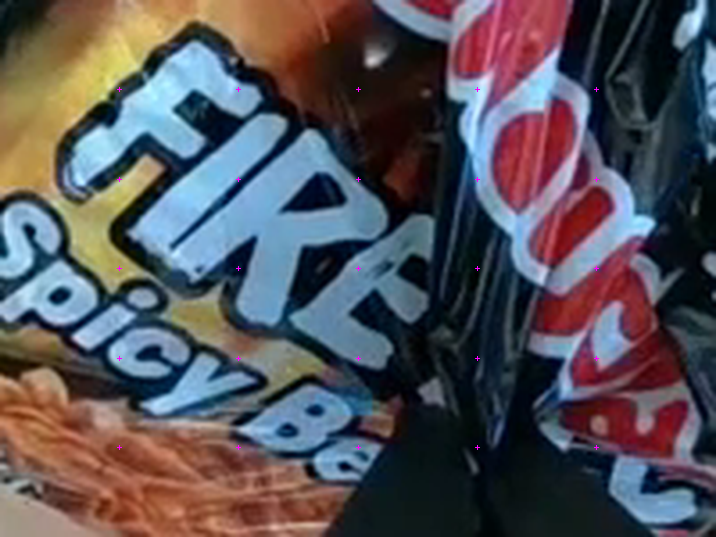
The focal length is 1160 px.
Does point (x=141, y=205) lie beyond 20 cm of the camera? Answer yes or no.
No
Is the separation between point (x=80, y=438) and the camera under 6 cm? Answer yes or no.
No
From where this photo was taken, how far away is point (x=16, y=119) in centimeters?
10.5 cm
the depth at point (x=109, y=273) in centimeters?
10.8 cm
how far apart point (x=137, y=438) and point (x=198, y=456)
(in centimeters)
0.6 cm
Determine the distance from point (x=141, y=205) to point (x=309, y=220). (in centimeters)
1.6 cm
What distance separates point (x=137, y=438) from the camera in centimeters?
11.3 cm
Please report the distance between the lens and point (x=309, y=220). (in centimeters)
10.5 cm
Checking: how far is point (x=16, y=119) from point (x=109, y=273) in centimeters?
1.6 cm
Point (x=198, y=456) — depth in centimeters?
11.4 cm
